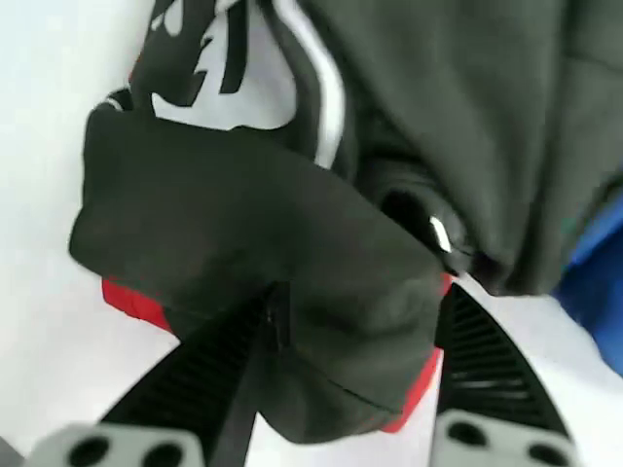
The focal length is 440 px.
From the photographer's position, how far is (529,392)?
0.086m

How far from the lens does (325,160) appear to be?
0.135 m

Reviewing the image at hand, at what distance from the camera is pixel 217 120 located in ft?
0.473

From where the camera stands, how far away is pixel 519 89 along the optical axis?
0.400 feet

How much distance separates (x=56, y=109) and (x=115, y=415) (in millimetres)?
173

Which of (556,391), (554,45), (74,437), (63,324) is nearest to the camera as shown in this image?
(74,437)

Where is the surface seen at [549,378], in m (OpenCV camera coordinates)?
(0.092, 0.056, 0.171)

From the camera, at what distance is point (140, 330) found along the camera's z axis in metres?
0.202

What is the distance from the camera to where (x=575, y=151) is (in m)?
0.125

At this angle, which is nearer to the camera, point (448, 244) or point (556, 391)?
point (448, 244)

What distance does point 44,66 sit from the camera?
0.664 feet

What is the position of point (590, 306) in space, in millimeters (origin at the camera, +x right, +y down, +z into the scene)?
(92, 24, 145)

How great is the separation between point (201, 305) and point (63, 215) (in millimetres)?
105

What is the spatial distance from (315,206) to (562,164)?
0.072m

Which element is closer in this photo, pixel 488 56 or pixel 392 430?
pixel 488 56

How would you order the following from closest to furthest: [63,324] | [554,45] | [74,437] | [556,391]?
[74,437], [554,45], [556,391], [63,324]

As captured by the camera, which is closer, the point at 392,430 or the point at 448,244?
the point at 448,244

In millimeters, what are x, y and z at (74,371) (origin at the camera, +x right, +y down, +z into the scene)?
(-113, 66, 211)

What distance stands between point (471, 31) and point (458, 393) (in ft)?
0.309

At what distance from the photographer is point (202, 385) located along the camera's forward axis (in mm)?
90

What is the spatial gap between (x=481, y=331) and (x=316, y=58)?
0.271ft

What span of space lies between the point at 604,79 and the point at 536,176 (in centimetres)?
3.0

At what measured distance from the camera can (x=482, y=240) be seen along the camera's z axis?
137 millimetres
